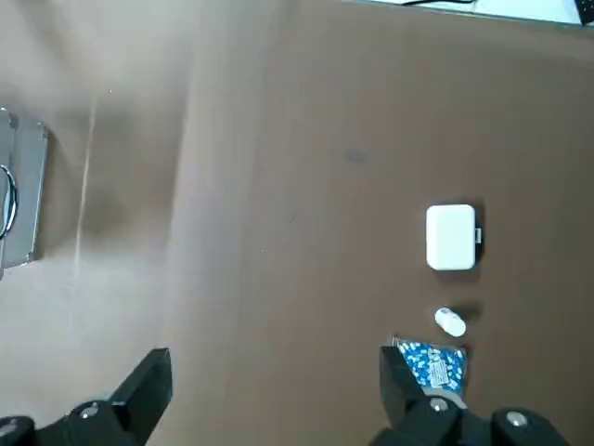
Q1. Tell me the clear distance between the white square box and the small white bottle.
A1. 6.9 cm.

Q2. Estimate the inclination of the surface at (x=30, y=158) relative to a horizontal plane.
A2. 87°.

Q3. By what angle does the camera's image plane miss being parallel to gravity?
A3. 87°.

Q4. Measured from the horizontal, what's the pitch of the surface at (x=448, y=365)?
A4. 3°.

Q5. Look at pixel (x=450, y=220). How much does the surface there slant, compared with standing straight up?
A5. 87°.

